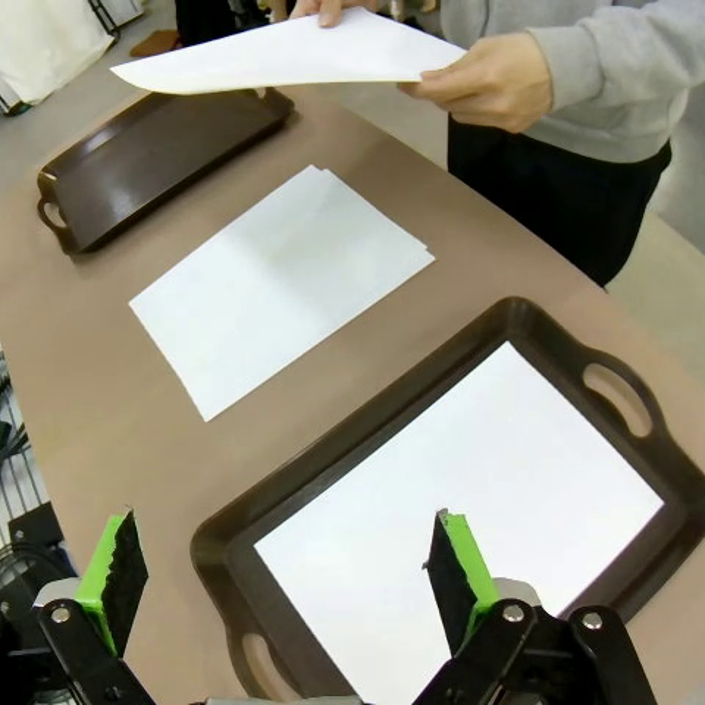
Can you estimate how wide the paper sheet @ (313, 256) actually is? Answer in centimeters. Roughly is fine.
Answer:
approx. 29 centimeters
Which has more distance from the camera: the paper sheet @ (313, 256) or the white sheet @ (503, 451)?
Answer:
the paper sheet
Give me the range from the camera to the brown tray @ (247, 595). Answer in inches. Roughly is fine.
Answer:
approx. 17 inches
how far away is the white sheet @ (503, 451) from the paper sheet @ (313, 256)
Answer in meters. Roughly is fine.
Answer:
approx. 0.30 meters
